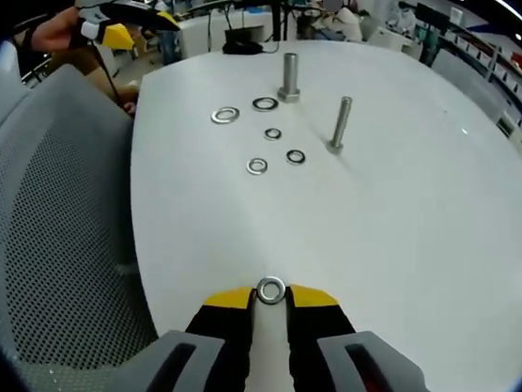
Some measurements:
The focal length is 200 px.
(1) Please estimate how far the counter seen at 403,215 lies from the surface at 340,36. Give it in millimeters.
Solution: about 2155 mm
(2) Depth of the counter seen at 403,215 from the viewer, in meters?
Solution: about 0.147 m
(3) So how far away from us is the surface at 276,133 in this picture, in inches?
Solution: about 8.2 in
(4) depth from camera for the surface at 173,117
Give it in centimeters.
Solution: about 24.6 cm
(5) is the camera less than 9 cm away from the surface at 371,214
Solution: no
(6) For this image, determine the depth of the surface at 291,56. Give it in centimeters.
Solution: about 19.7 cm
